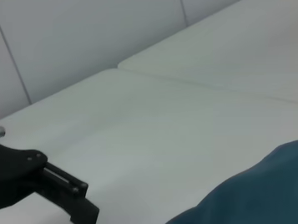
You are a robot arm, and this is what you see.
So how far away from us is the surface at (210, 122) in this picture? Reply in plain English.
That's 64 cm.
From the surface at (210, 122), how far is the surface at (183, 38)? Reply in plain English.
That's roughly 41 cm.
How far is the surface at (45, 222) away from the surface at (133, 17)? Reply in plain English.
Straight line: 60 cm.
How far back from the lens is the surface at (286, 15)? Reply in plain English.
That's 94 cm.
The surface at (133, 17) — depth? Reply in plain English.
Its depth is about 104 cm.
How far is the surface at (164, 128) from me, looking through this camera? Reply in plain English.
It's roughly 66 cm from the lens.
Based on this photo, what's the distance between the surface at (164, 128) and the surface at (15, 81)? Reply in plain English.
It comes to 41 cm.
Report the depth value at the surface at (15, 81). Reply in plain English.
Approximately 95 cm.
